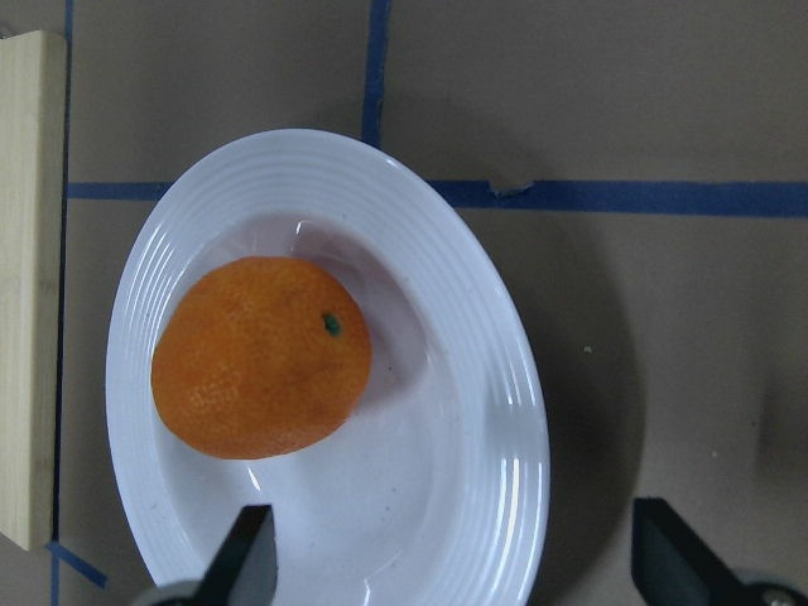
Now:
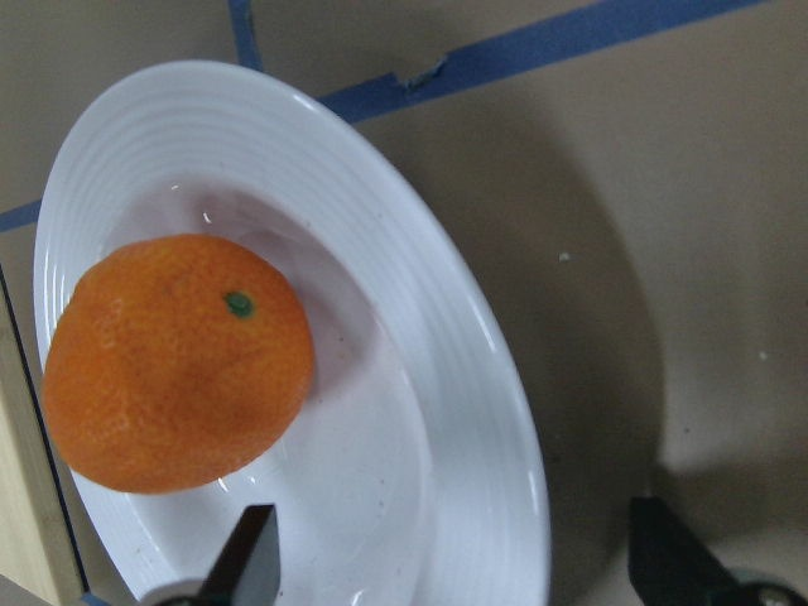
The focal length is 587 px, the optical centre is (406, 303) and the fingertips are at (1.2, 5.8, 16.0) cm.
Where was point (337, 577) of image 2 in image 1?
[332, 564]
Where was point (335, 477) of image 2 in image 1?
[351, 479]
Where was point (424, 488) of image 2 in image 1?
[433, 502]
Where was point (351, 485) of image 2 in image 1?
[364, 488]
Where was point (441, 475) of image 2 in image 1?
[463, 488]
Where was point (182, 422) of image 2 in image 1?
[277, 405]
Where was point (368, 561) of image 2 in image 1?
[364, 554]
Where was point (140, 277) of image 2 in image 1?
[269, 287]
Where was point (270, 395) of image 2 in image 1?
[341, 400]
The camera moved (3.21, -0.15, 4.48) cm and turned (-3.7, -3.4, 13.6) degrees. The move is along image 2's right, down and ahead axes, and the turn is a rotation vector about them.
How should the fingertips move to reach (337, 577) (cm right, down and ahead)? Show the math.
Same point in image 1: (332, 564)
Lens distortion: small
With the camera's turn undone = (332, 564) rotated by (3.7, 3.4, -13.6) degrees = (425, 525)
Shift in x = 425 - 337 = 88 px
Pixels from centre = 425 - 406 = 19 px
Depth = (focal length · move right - pixels from centre · move ahead) / shift = (587 · 3.21 - 19 · 4.48) / 88 = (1884.27 - 85.12) / 88 = 1799.15 / 88 = 20.4 cm
Right of the camera = (x - centre x) · depth / focal length = (337 - 406) · 20.4 / 587 = -2.4 cm
Down from the camera = (y - centre y) · depth / focal length = (577 - 303) · 20.4 / 587 = 9.5 cm
Offset = (right, down, depth) - fingertips = (-2.4, 9.5, 20.4) - (1.2, 5.8, 16.0) = (-3.6, 3.7, 4.4) cm
Between the fingers? no
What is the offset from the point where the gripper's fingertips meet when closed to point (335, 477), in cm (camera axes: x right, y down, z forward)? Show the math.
Same point in image 1: (351, 479)
Lens distortion: small
With the camera's turn undone = (351, 479) rotated by (3.7, 3.4, -13.6) degrees = (424, 442)
Shift in x = 424 - 335 = 89 px
Pixels from centre = 424 - 406 = 18 px
Depth = (focal length · move right - pixels from centre · move ahead) / shift = (587 · 3.21 - 18 · 4.48) / 89 = (1884.27 - 80.64) / 89 = 1803.63 / 89 = 20.3 cm
Right of the camera = (x - centre x) · depth / focal length = (335 - 406) · 20.3 / 587 = -2.5 cm
Down from the camera = (y - centre y) · depth / focal length = (477 - 303) · 20.3 / 587 = 6.0 cm
Offset = (right, down, depth) - fingertips = (-2.5, 6.0, 20.3) - (1.2, 5.8, 16.0) = (-3.7, 0.2, 4.3) cm
Between the fingers? no
